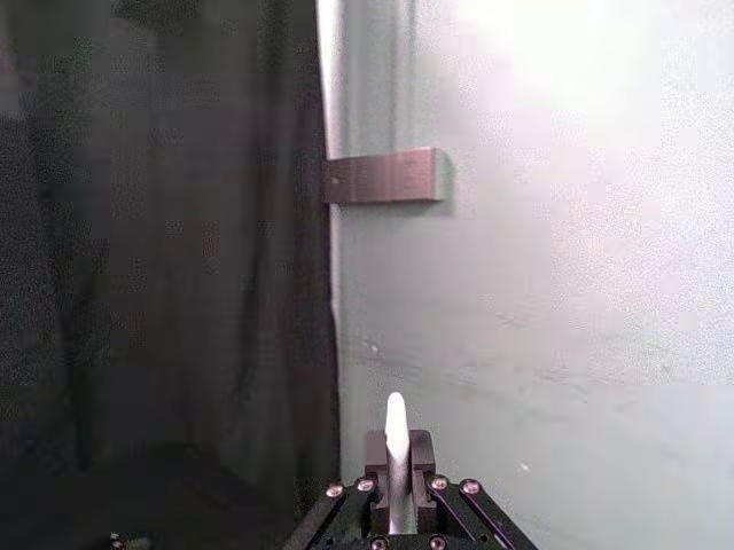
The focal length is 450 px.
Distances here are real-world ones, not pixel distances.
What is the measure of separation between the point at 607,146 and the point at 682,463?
1.438ft

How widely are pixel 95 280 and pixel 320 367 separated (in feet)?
1.474

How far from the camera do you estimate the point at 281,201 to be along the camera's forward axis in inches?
35.56

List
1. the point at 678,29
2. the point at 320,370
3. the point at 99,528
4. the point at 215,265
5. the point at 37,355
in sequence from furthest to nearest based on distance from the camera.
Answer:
the point at 320,370
the point at 215,265
the point at 37,355
the point at 99,528
the point at 678,29

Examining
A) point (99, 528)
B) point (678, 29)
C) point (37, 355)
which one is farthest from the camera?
point (37, 355)

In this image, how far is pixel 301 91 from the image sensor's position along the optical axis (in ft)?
2.915

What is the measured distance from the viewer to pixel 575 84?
0.630m

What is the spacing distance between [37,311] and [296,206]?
473 mm

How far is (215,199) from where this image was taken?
33.26 inches

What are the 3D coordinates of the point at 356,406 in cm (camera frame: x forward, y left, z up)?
(96.9, 2.2, -28.1)

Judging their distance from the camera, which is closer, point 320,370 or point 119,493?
point 119,493

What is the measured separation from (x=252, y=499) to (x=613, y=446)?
1.803 ft

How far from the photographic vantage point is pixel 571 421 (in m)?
0.682

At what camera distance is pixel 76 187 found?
2.359 feet

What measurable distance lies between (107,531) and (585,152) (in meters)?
0.866

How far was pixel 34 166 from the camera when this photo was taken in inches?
26.90

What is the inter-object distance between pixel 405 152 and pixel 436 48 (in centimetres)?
18.1

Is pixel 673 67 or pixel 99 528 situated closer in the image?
pixel 673 67

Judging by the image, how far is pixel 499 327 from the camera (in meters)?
0.744

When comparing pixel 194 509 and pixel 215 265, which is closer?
pixel 194 509

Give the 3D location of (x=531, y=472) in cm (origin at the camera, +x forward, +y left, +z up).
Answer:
(73.0, -26.8, -32.1)

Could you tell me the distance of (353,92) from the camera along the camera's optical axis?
2.900ft

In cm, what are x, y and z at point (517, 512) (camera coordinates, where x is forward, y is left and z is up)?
(75.1, -25.3, -39.8)
